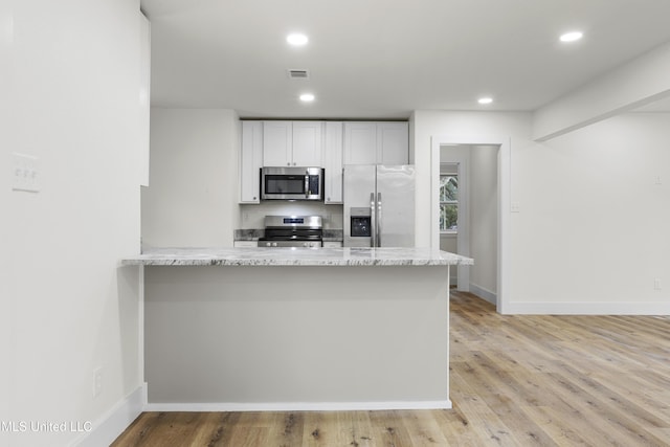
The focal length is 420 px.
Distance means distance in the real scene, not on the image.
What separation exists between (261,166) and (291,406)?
3350 mm

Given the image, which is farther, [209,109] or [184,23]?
[209,109]

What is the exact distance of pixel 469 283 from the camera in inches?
264

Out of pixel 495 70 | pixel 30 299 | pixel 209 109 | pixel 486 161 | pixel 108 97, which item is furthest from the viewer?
pixel 486 161

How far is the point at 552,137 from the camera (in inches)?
190

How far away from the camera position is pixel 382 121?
529 cm

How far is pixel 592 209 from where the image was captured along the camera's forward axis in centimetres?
504

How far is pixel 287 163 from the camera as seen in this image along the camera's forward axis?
17.1 ft

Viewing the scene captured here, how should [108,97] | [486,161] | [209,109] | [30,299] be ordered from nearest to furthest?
[30,299] < [108,97] < [209,109] < [486,161]

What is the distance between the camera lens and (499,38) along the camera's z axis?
2.97 m

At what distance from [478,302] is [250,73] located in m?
4.23

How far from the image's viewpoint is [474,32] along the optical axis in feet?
9.49

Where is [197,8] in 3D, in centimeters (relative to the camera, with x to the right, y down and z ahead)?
(-84, -131, 257)

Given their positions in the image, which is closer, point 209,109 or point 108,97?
point 108,97

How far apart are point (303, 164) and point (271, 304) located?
3.01m

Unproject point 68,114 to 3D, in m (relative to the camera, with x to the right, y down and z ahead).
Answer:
(-1.06, -0.43, 1.68)

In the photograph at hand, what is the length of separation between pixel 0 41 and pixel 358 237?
12.7 ft

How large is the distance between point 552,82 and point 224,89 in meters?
3.10

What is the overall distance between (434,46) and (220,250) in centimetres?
213

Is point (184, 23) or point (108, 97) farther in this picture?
point (184, 23)

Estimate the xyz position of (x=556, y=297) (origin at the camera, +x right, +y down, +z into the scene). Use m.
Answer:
(2.62, 0.88, 5.00)

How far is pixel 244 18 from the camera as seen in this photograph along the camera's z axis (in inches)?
106

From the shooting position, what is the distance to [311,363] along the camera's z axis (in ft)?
8.03
